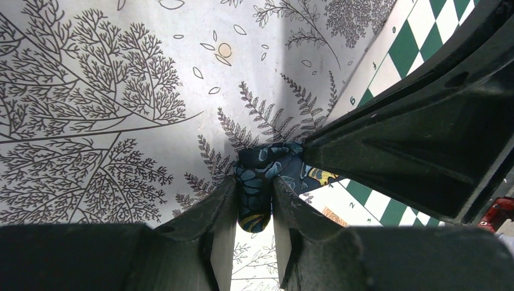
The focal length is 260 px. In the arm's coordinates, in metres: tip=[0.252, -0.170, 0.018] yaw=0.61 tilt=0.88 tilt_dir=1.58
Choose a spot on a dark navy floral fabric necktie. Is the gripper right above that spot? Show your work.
Dark navy floral fabric necktie: pixel (268, 160)
Spot straight below the gripper: (254, 181)
Gap right in the image: about 0.001 m
Gap up in the image: about 0.014 m
Image right, in the arm's axes = (cos(yaw), sin(yaw)) = (cos(0.61), sin(0.61)) = (0.820, 0.573)
Image up, in the arm's axes = (-sin(yaw), cos(yaw)) = (-0.573, 0.820)
Move = gap right * image right + gap up * image up = 0.001 * (0.820, 0.573) + 0.014 * (-0.573, 0.820) = (-0.007, 0.012) m
Goal = tip + move = (0.252, -0.170) + (-0.007, 0.012) = (0.245, -0.158) m
Length of the move = sqrt((-0.007)^2 + 0.012^2) = 0.014 m
Lined up (within 0.02 m)? 0.014 < 0.02, so yes
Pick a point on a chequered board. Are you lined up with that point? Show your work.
Chequered board: pixel (436, 17)
Spot straight below the gripper: (254, 181)
Gap right in the image: about 0.210 m
Gap up in the image: about 0.124 m
Image right, in the arm's axes = (cos(yaw), sin(yaw)) = (cos(0.61), sin(0.61)) = (0.820, 0.573)
Image up, in the arm's axes = (-sin(yaw), cos(yaw)) = (-0.573, 0.820)
Move = gap right * image right + gap up * image up = 0.210 * (0.820, 0.573) + 0.124 * (-0.573, 0.820) = (0.101, 0.222) m
Goal = tip + move = (0.252, -0.170) + (0.101, 0.222) = (0.353, 0.052) m
Length of the move = sqrt(0.101^2 + 0.222^2) = 0.244 m
Lined up (within 0.02 m)? 0.244 >= 0.02, so no
